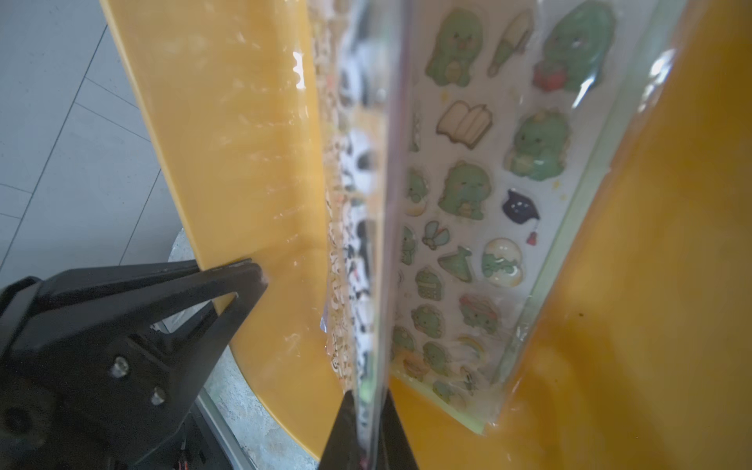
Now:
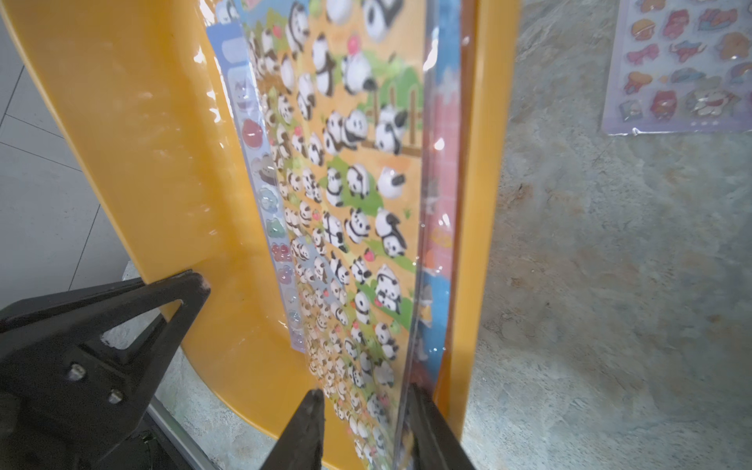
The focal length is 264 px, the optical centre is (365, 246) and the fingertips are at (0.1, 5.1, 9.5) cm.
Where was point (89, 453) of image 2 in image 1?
[126, 457]
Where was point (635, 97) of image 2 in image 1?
out of view
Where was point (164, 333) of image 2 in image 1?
[214, 327]
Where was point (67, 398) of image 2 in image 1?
[107, 398]
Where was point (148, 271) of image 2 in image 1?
[205, 256]
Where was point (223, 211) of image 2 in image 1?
[290, 194]
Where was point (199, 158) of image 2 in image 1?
[273, 128]
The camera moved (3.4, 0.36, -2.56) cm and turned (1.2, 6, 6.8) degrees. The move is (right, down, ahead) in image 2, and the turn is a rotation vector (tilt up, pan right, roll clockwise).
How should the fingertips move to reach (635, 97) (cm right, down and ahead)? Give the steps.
In image 1: out of view, so can't triangulate
Depth by eye ≈ 17.8 cm
Right of the camera ≈ 18.2 cm
Down from the camera ≈ -9.4 cm
From the fingertips = (right, down, depth) - fingertips = (18.2, -9.4, 17.8) - (0.1, 5.1, 9.5) = (18.1, -14.5, 8.3) cm
Is that point where the fingertips would close? no
